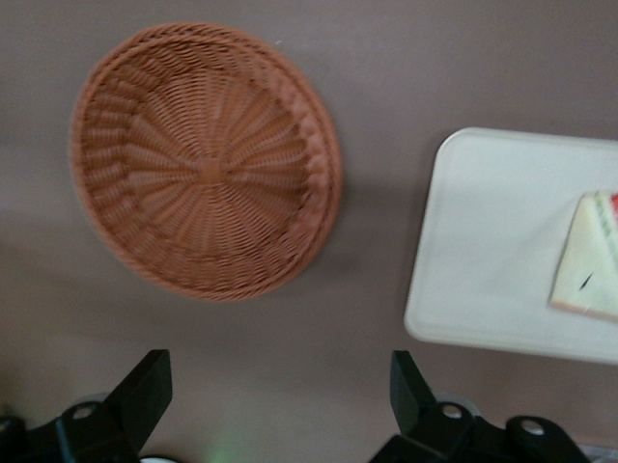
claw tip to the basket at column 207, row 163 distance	32.2 centimetres.
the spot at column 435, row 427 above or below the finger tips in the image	Below.
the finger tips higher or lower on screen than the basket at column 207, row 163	Lower.
